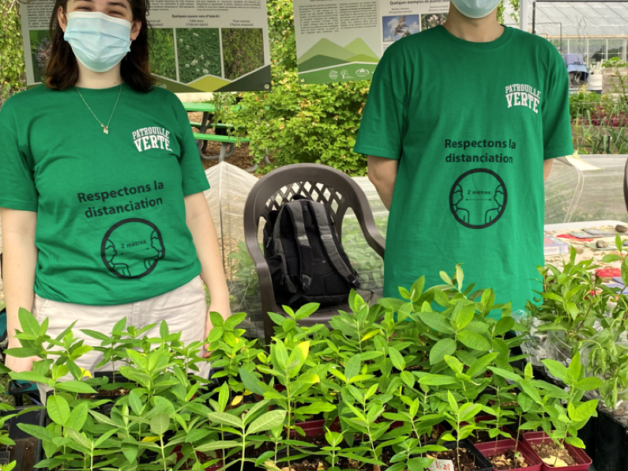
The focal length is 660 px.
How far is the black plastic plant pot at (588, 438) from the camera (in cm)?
122.9
